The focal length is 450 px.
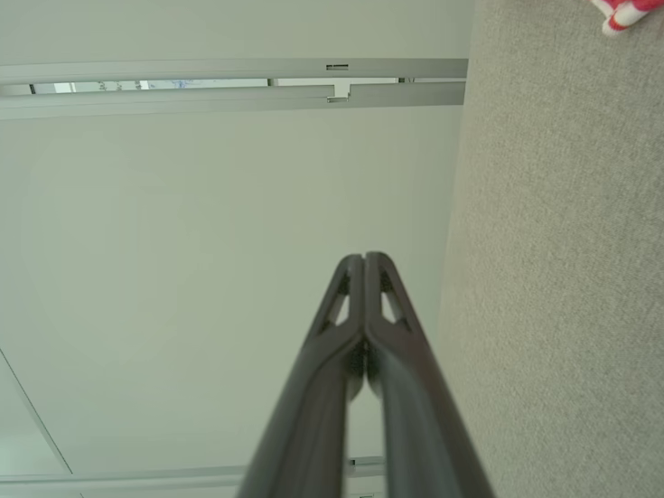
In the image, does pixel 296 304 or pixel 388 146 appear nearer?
pixel 388 146

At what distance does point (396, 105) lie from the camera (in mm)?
732

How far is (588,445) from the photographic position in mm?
230

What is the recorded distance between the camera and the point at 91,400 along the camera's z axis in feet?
3.574

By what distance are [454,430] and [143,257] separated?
0.902 m

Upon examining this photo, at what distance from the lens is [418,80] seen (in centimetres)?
71.2

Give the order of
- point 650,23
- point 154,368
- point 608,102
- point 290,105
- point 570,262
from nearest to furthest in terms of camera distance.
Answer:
1. point 650,23
2. point 608,102
3. point 570,262
4. point 290,105
5. point 154,368

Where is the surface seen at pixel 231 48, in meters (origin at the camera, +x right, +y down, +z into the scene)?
(-0.156, -0.311, 0.682)

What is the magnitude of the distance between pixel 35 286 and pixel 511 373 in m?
0.936

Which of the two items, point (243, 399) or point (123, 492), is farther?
point (123, 492)

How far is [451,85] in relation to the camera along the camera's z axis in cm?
71.5

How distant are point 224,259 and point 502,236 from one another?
25.81 inches

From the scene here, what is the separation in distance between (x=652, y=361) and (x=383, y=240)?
69.1cm

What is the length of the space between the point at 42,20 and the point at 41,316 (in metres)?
0.595

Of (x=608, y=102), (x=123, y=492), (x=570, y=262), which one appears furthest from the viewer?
(x=123, y=492)

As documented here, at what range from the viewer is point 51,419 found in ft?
3.683

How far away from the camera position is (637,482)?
196mm

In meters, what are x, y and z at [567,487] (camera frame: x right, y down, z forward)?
(0.135, 0.137, 0.254)

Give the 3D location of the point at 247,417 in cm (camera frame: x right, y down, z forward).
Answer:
(-20.8, 41.7, 113.2)

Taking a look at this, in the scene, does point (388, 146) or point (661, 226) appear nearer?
point (661, 226)

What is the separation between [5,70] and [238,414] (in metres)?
0.861

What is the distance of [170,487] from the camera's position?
1.264 m

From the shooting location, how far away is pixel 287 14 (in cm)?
65.7
